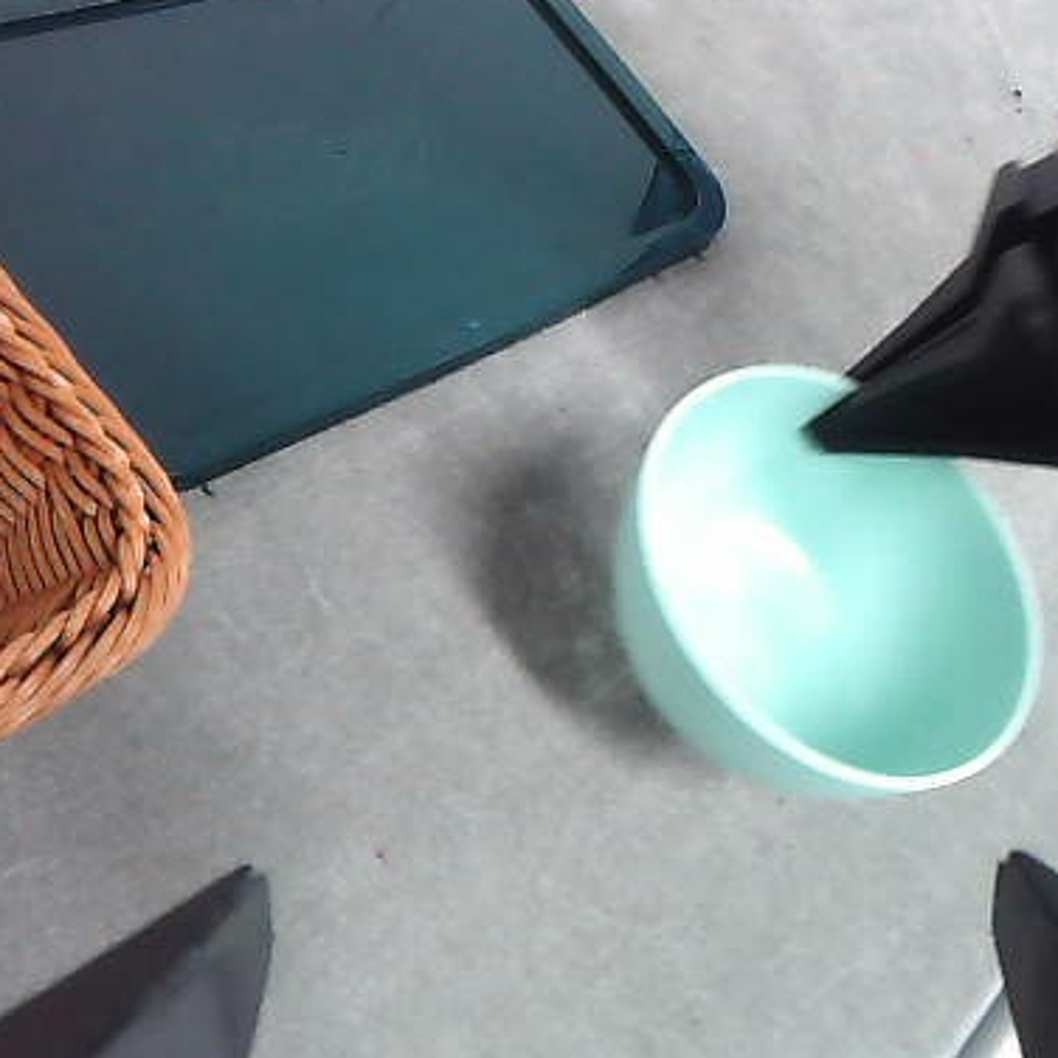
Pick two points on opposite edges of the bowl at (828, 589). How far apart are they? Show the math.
Physical span ≈ 12.0 cm
Edge pixels: (639, 464), (1008, 745)
Apparent span = √((1008 - 639)² + (745 - 464)²) = 464 px
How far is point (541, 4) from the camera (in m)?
0.496
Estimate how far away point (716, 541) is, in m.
0.390
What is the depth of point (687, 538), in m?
0.384
